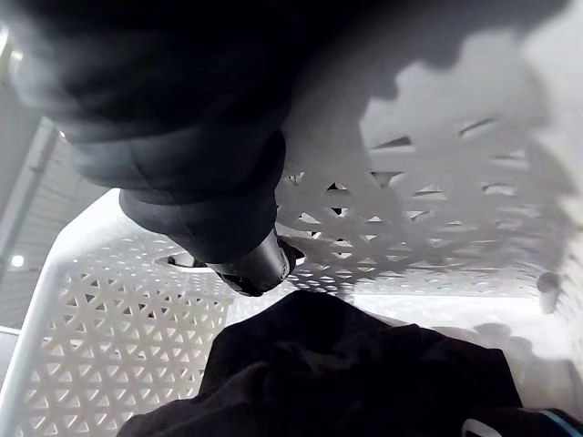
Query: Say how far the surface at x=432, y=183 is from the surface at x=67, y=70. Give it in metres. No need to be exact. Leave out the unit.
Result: 0.09
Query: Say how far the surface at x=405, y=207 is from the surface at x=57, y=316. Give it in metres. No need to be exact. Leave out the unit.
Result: 0.23
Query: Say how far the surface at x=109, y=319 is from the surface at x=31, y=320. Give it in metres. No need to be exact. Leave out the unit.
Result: 0.05
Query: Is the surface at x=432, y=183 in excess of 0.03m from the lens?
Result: Yes
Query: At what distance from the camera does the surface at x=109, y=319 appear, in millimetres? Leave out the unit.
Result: 213
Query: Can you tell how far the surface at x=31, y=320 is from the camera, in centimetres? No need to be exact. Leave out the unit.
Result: 18
